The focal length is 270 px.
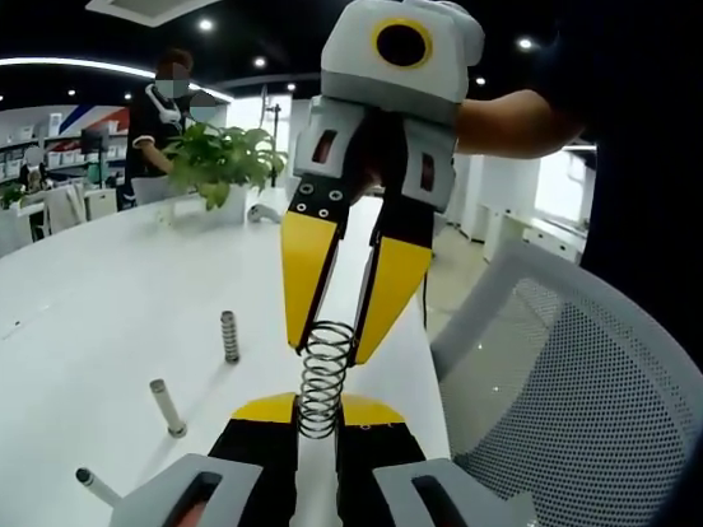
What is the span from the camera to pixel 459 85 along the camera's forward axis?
10.4 centimetres

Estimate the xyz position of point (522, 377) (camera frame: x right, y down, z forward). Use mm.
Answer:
(163, 103, 197)

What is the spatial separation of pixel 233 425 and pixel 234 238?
2.026 feet

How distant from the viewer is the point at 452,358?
29.8 cm

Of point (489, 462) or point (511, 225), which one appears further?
point (511, 225)

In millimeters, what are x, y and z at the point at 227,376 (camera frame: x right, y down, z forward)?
(-117, 109, 222)

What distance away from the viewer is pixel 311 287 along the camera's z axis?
0.284 feet

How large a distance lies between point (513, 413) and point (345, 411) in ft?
0.625

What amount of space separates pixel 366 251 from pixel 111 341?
0.540 meters

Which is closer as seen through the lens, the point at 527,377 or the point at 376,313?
the point at 376,313

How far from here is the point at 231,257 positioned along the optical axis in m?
0.505

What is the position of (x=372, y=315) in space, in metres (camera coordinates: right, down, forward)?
(0.007, 0.017, 0.086)

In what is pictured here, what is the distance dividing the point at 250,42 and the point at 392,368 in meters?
4.541

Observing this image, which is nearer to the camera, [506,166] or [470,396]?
[470,396]

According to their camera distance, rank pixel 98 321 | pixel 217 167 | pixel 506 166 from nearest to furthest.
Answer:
pixel 98 321 < pixel 217 167 < pixel 506 166

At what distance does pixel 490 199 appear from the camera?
460.5 cm

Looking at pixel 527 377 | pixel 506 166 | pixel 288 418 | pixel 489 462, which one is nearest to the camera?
pixel 288 418

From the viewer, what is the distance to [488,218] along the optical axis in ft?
14.866

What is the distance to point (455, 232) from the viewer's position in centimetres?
546.7

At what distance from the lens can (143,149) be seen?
908mm

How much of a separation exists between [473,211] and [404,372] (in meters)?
5.106

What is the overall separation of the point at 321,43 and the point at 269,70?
3.838 ft

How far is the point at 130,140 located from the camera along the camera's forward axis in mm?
892
